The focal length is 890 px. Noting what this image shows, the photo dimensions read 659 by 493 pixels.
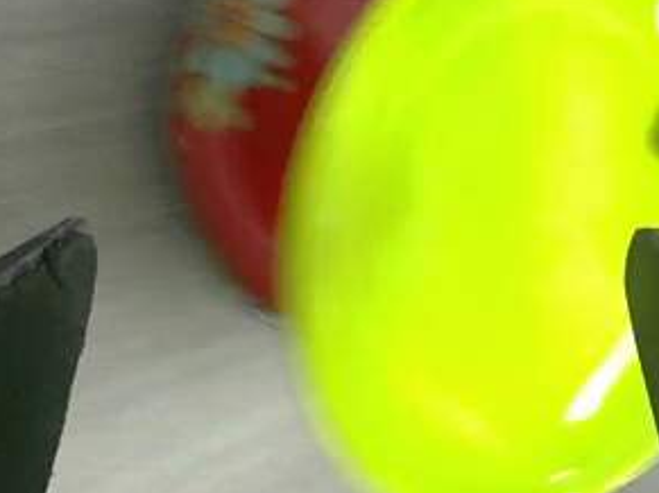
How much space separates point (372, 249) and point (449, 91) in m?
0.040

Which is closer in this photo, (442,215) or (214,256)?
(442,215)

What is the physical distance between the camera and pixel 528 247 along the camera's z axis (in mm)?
226

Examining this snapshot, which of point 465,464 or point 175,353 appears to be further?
point 175,353

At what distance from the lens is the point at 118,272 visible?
29.4 centimetres

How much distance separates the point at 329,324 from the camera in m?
0.181

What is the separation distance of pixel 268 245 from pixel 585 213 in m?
0.110

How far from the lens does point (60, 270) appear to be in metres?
0.137

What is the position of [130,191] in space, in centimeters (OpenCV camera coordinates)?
(-6.5, -1.9, 29.5)

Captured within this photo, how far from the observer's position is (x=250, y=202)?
0.984 ft

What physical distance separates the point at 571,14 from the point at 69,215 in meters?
0.166

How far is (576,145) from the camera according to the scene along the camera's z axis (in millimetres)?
225

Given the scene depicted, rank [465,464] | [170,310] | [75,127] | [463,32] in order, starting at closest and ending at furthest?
[463,32] < [465,464] < [75,127] < [170,310]

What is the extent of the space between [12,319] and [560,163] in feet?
0.488

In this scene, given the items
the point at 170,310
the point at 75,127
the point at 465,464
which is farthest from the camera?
the point at 170,310

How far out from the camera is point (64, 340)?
0.139 meters

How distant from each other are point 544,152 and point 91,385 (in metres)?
0.161

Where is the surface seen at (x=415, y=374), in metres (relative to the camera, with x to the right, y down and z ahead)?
(0.020, 0.029, 0.209)

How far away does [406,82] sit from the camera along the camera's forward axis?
184 millimetres

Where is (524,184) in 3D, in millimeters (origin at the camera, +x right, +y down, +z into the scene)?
(49, -16, 220)

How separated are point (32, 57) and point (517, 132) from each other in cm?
15.3

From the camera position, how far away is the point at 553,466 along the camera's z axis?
238 mm

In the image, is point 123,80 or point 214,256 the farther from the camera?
point 214,256
